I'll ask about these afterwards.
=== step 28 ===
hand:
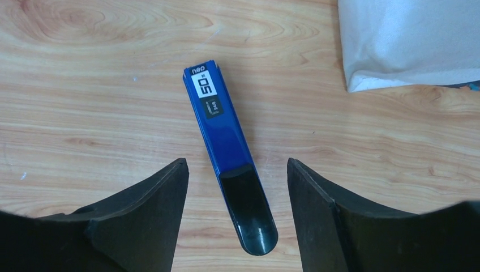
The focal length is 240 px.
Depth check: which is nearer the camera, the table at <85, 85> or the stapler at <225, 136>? That would be the stapler.
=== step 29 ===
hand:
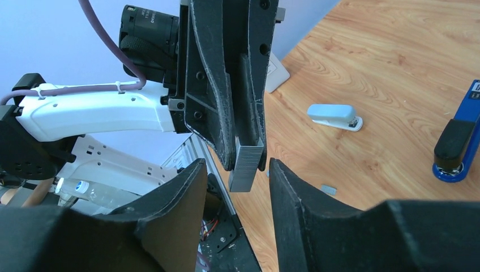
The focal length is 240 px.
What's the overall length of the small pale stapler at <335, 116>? 104 mm.
